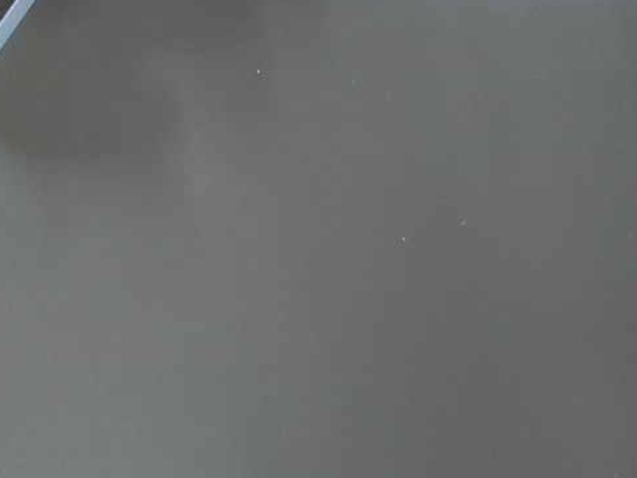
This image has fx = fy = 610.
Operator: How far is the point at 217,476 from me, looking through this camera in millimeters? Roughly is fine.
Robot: 363 millimeters
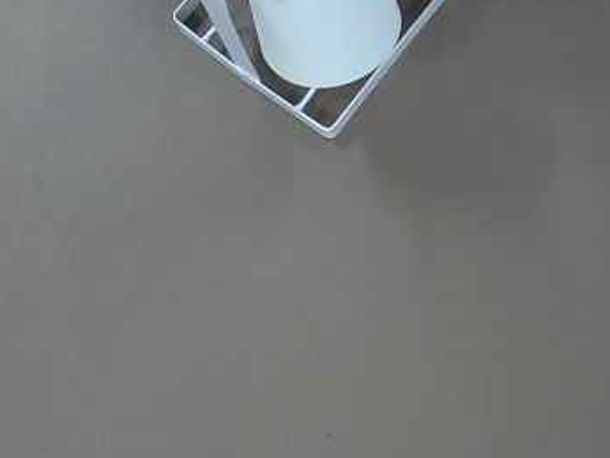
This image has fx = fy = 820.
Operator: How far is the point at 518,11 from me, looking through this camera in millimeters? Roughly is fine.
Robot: 514 millimeters
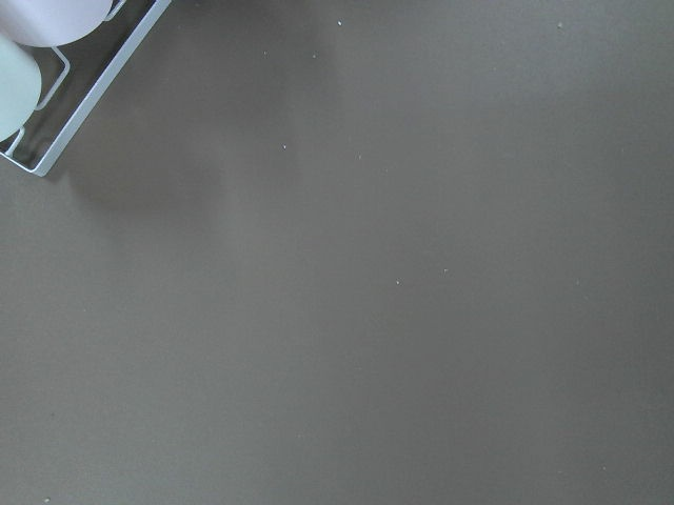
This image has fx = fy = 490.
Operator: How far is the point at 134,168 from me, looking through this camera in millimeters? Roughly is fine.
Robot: 379 millimeters
